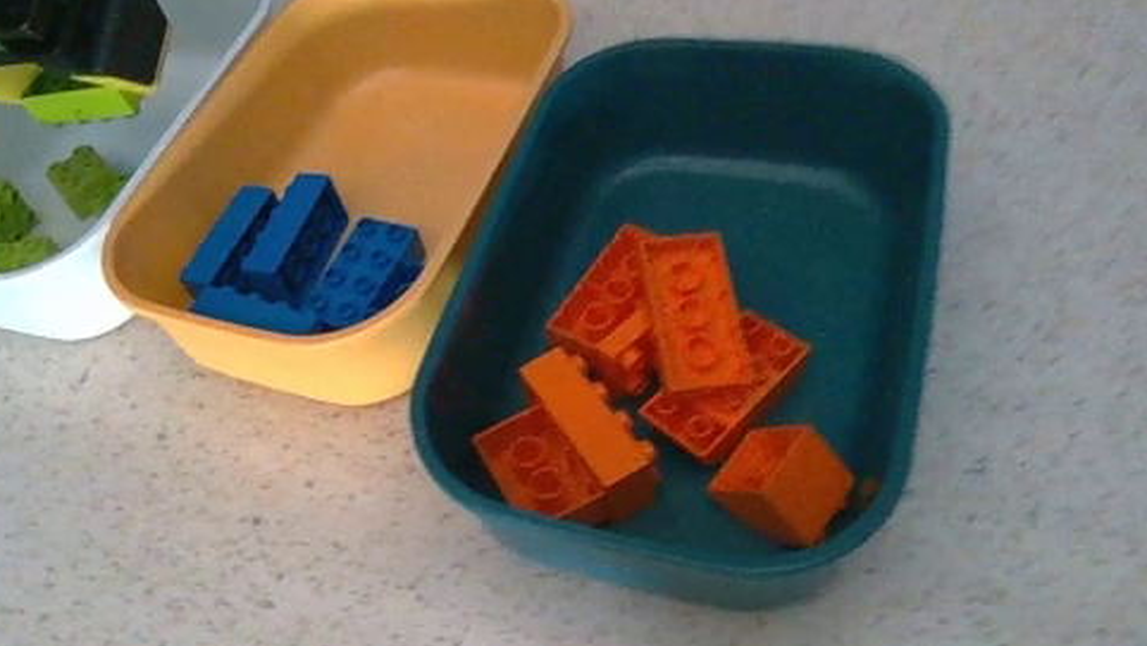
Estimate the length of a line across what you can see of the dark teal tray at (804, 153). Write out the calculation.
True size ≈ 16.3 cm
Opposite edges: (462, 277), (926, 349)
Size in pixels = √((926 - 462)² + (349 - 277)²) = 470 px
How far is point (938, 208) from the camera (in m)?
0.328
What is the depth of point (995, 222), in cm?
40.1
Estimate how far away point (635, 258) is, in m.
0.393
